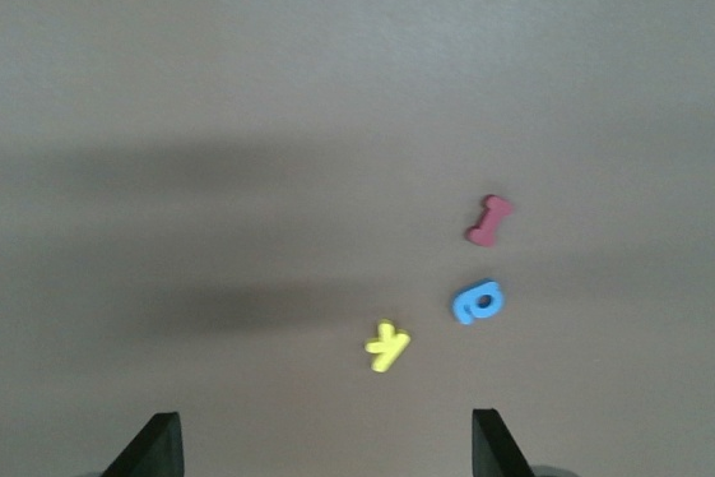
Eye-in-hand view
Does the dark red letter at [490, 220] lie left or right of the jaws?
To center on the dark red letter at [490, 220], the arm must translate right.
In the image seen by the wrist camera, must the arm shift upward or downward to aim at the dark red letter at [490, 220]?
To be aimed dead at the dark red letter at [490, 220], I should move in my camera view up.
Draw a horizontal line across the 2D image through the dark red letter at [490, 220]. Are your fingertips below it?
Yes.
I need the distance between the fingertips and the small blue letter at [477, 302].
The gap between the jaw tips and the small blue letter at [477, 302] is about 7.5 inches.
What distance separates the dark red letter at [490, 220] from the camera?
In this image, the depth of the dark red letter at [490, 220] is roughly 12.3 inches.
